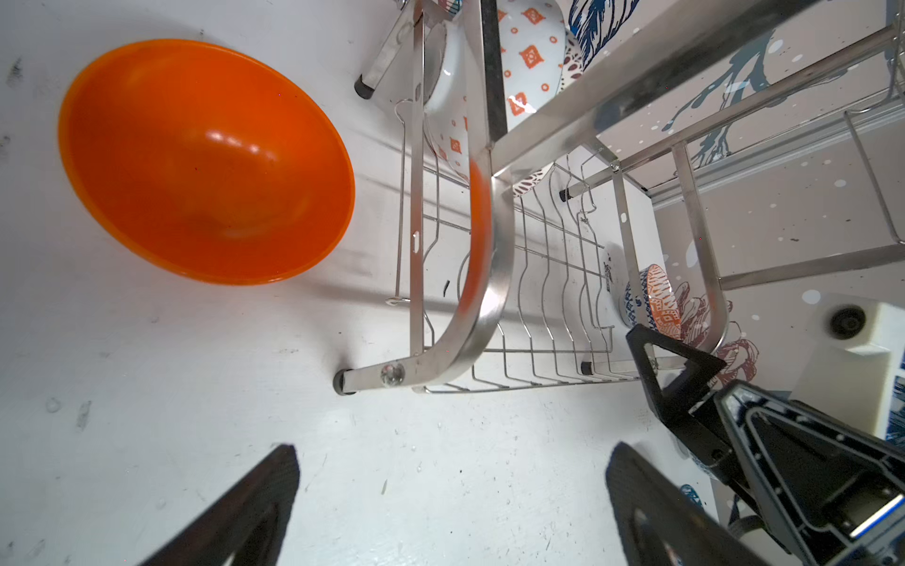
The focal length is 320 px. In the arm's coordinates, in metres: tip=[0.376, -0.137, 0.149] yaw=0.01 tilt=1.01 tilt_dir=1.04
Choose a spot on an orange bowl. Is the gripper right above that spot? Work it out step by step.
Orange bowl: pixel (205, 158)
Going straight down, the gripper lands at: (305, 430)
Gap right in the image ≈ -0.078 m
Gap up in the image ≈ 0.133 m
Image right, in the arm's axes = (cos(yaw), sin(yaw)) = (cos(0.01), sin(0.01)) = (1.000, 0.010)
Image up, in the arm's axes = (-sin(yaw), cos(yaw)) = (-0.010, 1.000)
Move = gap right × image right + gap up × image up = -0.078 × (1.000, 0.010) + 0.133 × (-0.010, 1.000) = (-0.079, 0.132) m
Goal = tip + move = (0.376, -0.137) + (-0.079, 0.132) = (0.297, -0.005) m
Distance to move = √((-0.079)² + 0.132²) = 0.154 m
Lined up (within 0.02 m)? 0.154 ≥ 0.02, so no
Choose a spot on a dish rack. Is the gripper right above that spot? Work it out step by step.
Dish rack: pixel (510, 264)
Going straight down, the gripper lands at: (305, 430)
Gap right in the image ≈ 0.017 m
Gap up in the image ≈ 0.058 m
Image right, in the arm's axes = (cos(yaw), sin(yaw)) = (cos(0.01), sin(0.01)) = (1.000, 0.010)
Image up, in the arm's axes = (-sin(yaw), cos(yaw)) = (-0.010, 1.000)
Move = gap right × image right + gap up × image up = 0.017 × (1.000, 0.010) + 0.058 × (-0.010, 1.000) = (0.016, 0.058) m
Goal = tip + move = (0.376, -0.137) + (0.016, 0.058) = (0.392, -0.079) m
Distance to move = √(0.016² + 0.058²) = 0.060 m
Lined up (within 0.02 m)? 0.060 ≥ 0.02, so no
